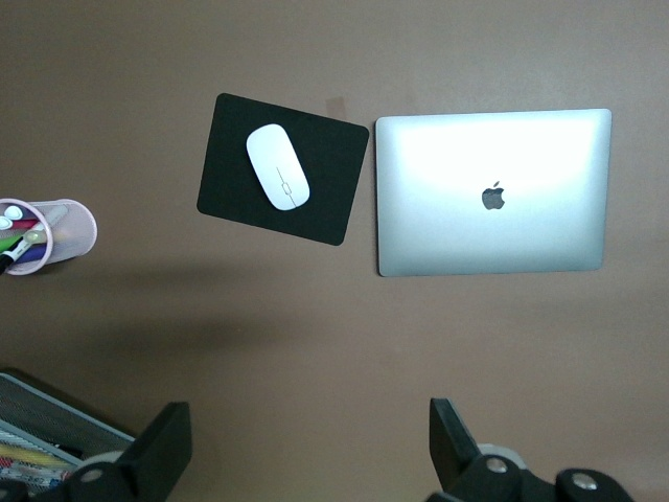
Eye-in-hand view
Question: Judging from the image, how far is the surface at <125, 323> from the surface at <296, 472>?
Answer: They're about 33.6 centimeters apart.

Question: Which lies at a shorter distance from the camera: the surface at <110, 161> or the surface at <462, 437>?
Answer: the surface at <462, 437>

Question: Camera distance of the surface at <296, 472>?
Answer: Estimated at 61.1 centimeters.

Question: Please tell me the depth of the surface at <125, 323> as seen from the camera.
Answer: 58.0 centimeters from the camera.

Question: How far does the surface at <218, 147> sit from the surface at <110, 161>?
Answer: Straight line: 15.1 centimeters.

